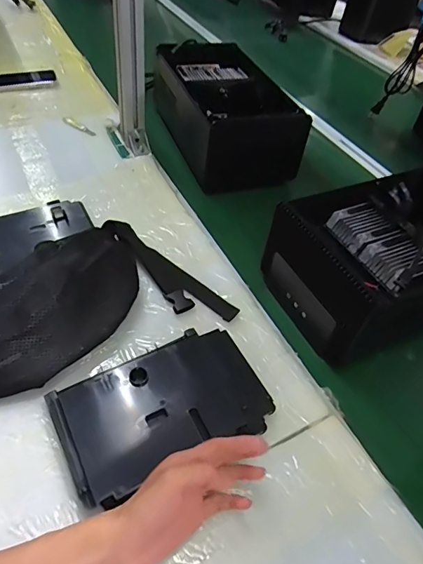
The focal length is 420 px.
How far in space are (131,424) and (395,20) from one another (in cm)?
149.7

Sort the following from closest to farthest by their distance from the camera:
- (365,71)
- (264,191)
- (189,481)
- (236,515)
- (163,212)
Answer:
1. (189,481)
2. (236,515)
3. (163,212)
4. (264,191)
5. (365,71)

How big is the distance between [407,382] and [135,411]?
0.352m

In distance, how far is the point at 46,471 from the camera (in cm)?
42.1

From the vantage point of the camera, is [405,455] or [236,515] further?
[405,455]

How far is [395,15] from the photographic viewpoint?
1331 mm

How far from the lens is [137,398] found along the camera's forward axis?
441 millimetres

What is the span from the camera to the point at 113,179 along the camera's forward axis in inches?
28.93

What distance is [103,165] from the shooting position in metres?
0.762

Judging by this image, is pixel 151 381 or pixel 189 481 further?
pixel 151 381

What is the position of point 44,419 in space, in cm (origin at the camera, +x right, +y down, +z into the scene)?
(-18.0, 14.9, 45.3)

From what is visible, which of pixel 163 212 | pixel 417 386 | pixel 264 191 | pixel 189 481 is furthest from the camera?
pixel 264 191

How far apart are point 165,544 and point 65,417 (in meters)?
0.158

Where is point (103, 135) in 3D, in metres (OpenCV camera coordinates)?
(-0.217, -0.295, 0.842)

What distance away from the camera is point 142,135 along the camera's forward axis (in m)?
0.833

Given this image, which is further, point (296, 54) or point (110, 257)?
point (296, 54)

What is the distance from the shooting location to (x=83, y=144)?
0.818 m

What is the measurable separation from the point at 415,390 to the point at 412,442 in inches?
2.90

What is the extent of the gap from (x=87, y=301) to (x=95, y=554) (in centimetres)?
27.0

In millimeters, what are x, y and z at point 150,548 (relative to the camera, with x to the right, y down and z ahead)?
(-50, 217, 342)

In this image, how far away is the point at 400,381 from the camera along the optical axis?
54.6 cm

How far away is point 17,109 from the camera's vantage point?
900 mm

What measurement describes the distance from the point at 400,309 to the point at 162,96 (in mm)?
682
